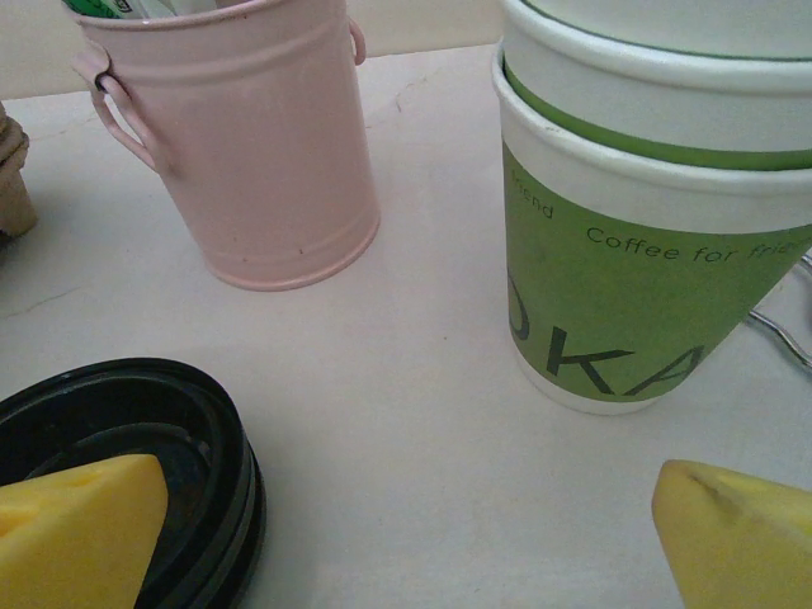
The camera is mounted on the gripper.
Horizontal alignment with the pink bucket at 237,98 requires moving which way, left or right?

left

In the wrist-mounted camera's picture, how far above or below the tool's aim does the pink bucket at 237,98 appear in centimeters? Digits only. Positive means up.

6.0

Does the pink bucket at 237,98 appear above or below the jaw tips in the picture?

above

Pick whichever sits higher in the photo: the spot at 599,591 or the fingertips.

the fingertips

